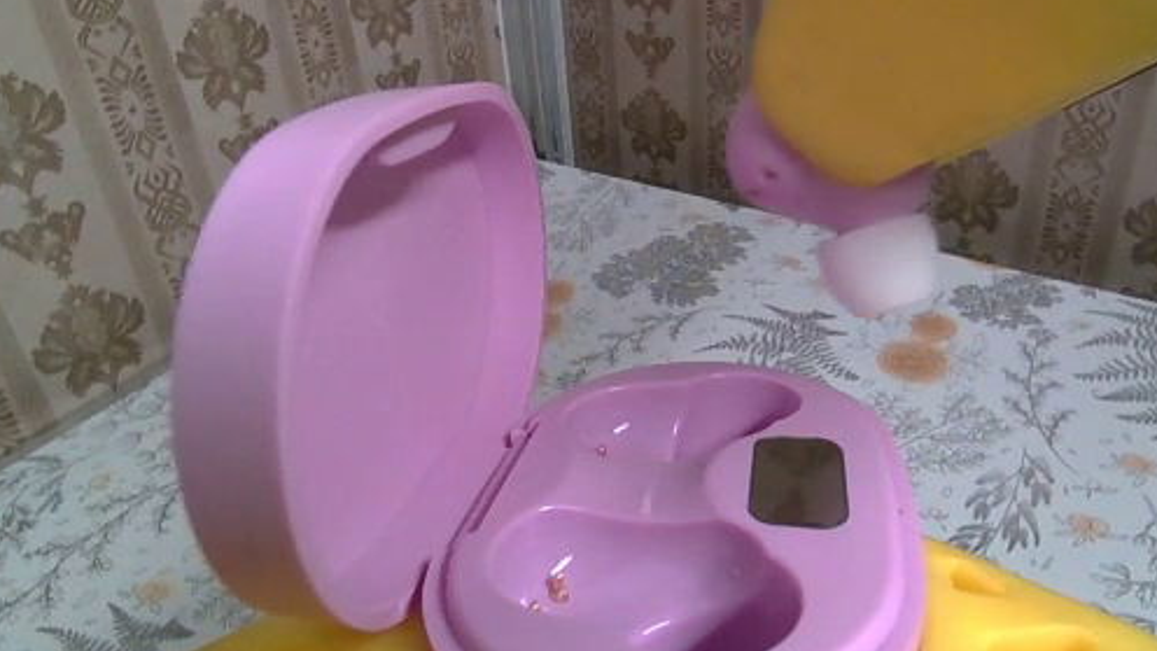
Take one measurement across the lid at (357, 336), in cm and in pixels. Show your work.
Physical size ≈ 3.9 cm
Opposite edges: (316, 615), (394, 91)
Size in the image = √((394 - 316)² + (615 - 91)²) = 530 px
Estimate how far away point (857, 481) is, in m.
0.081
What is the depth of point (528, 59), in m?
0.825
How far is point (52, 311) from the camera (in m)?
0.529
